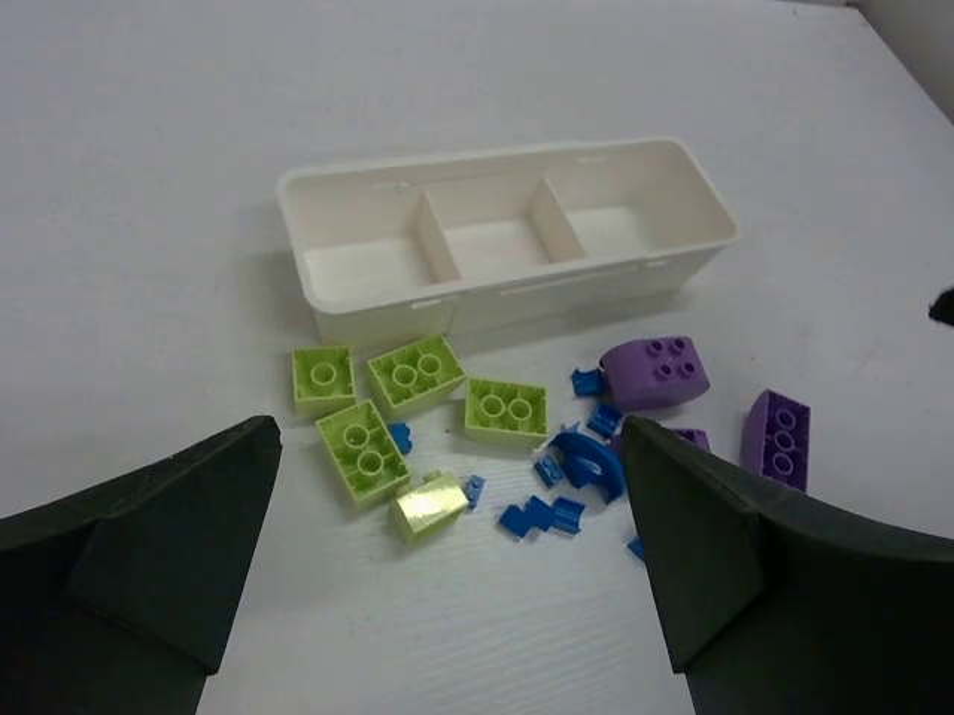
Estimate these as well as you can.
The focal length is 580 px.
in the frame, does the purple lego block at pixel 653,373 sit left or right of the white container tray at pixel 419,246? right
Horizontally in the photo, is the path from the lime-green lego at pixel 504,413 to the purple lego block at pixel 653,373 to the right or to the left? right
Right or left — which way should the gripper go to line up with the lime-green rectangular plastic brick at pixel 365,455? left
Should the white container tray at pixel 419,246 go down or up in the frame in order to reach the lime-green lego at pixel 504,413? down
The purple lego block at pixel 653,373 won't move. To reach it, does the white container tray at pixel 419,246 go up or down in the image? down
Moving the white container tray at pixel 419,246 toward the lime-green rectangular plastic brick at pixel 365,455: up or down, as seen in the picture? down
